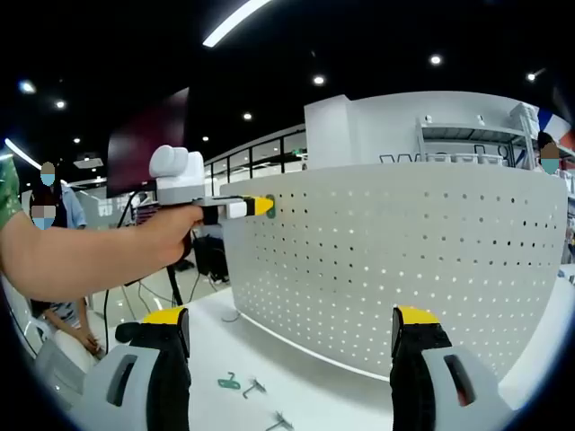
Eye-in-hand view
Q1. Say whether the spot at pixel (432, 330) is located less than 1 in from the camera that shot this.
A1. No

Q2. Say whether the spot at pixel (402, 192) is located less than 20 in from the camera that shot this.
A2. Yes

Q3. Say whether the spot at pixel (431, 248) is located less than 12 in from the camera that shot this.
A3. Yes

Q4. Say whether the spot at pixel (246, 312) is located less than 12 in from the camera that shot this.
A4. No

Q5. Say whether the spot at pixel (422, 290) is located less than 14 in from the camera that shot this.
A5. Yes

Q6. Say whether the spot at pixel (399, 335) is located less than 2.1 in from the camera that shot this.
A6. No

